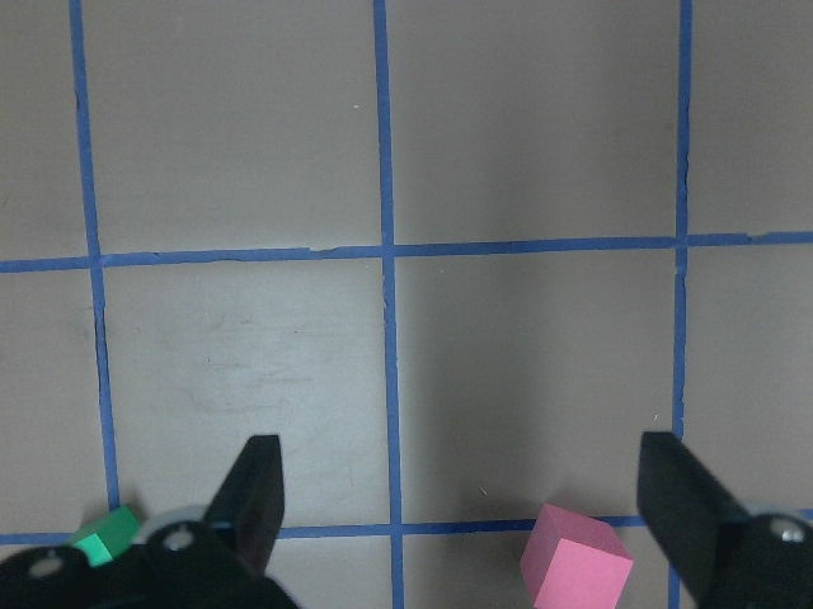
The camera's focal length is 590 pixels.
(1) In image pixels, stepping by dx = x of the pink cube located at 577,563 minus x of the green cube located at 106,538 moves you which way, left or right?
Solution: right
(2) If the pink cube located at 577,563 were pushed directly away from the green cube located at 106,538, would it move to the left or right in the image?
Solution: right
